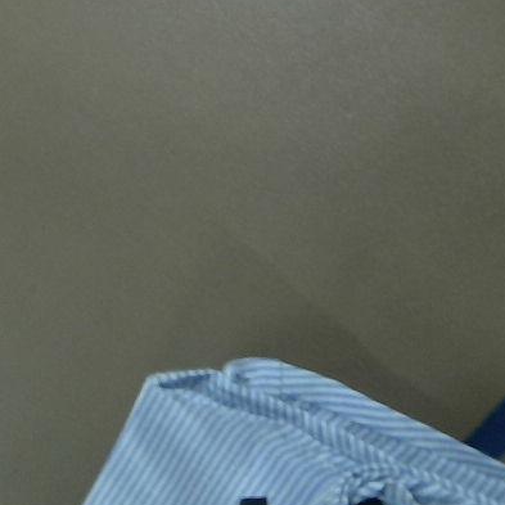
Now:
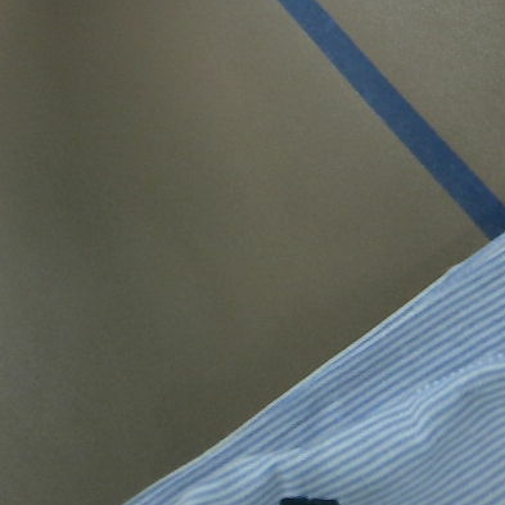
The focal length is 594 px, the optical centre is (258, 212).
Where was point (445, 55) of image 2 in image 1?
out of view
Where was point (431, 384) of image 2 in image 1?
out of view
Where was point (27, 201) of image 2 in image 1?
out of view
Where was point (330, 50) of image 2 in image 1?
out of view
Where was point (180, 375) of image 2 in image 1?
out of view
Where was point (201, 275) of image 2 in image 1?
out of view
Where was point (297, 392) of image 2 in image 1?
out of view
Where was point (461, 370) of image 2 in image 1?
out of view
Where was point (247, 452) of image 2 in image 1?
out of view
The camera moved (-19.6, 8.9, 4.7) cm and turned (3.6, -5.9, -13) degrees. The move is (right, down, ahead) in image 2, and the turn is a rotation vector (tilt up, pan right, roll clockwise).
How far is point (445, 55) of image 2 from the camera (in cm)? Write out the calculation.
In image 1: out of view, so can't triangulate
Depth by eye ~ 19.5 cm
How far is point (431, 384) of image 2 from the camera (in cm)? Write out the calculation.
In image 1: out of view, so can't triangulate
Depth by eye ~ 17.7 cm
